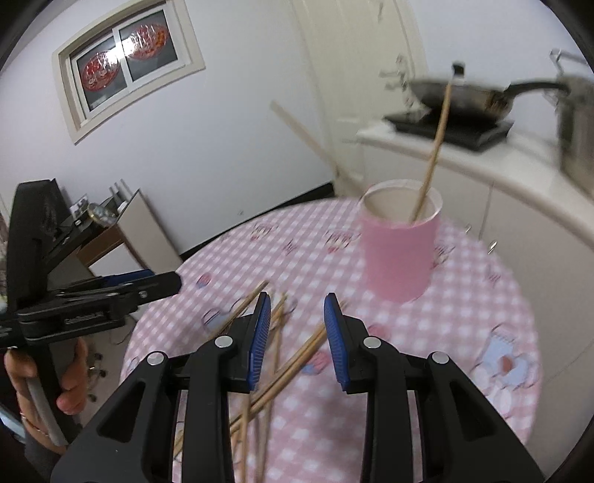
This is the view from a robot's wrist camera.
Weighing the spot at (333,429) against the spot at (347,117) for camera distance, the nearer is the spot at (333,429).
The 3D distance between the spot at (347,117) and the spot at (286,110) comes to 0.446 m.
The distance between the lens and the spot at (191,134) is 1.255 m.
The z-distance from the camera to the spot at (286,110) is 1.419 m.
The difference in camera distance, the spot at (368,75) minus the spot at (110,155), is -0.146 m.
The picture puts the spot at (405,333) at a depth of 0.201 m.
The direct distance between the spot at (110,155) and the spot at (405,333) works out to 1.701 m.
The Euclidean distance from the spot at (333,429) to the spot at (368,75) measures 1.304 m.
